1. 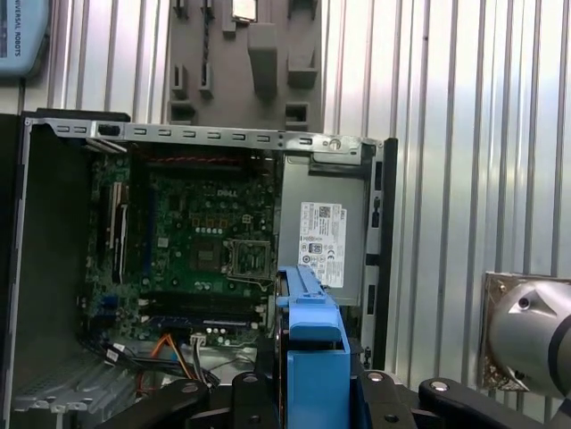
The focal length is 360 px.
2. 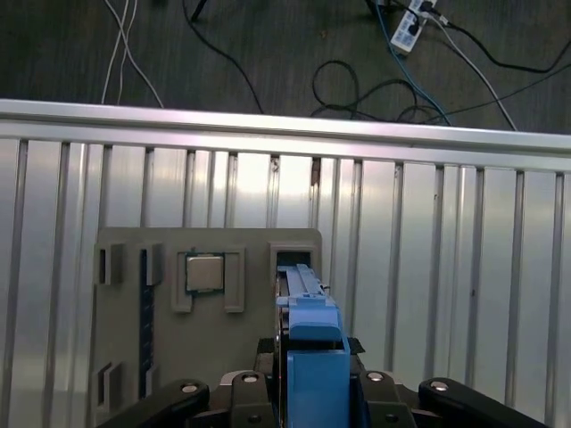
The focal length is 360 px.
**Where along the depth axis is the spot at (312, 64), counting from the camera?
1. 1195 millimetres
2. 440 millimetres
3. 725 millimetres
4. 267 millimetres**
1. 1195 millimetres

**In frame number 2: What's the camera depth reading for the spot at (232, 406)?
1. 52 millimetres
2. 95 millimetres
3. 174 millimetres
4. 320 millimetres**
2. 95 millimetres

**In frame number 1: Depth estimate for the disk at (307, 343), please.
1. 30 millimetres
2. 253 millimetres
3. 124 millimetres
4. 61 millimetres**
3. 124 millimetres

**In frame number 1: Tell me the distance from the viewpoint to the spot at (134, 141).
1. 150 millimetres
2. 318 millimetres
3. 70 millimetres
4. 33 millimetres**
2. 318 millimetres

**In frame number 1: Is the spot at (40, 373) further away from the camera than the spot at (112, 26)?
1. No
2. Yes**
1. No

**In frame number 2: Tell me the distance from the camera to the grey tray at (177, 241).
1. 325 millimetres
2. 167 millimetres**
1. 325 millimetres

